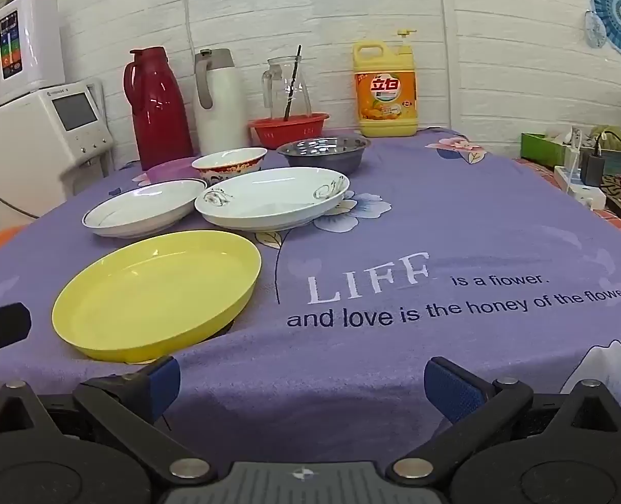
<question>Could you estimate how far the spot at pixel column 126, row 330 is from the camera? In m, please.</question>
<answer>0.257 m.</answer>
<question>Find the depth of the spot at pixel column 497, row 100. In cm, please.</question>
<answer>91.4 cm.</answer>
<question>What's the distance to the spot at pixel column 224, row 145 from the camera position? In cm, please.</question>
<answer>83.9 cm.</answer>
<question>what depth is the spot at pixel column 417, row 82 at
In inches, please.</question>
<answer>35.7 in.</answer>
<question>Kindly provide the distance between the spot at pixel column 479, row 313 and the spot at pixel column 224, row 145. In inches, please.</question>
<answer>29.0 in.</answer>
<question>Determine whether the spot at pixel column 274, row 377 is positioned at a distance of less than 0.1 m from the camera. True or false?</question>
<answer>False.</answer>
